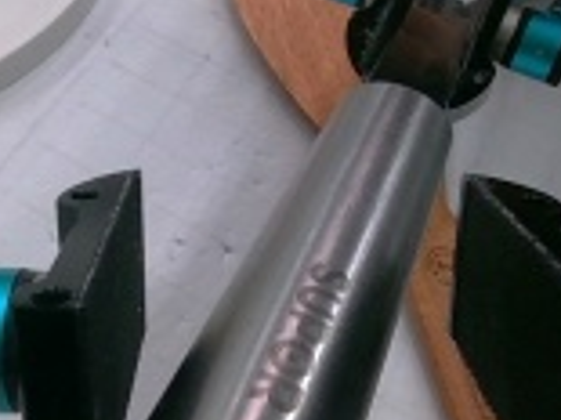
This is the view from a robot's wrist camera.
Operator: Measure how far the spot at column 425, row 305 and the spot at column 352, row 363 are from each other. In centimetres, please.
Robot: 12.2 centimeters
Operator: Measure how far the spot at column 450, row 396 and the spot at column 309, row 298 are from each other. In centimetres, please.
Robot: 11.3 centimeters
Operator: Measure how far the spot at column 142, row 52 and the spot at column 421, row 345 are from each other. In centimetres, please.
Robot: 12.9 centimeters
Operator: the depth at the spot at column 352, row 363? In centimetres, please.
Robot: 10.4 centimeters
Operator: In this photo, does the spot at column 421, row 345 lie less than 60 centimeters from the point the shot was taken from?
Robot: yes
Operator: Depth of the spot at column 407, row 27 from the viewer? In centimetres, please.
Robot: 19.7 centimeters
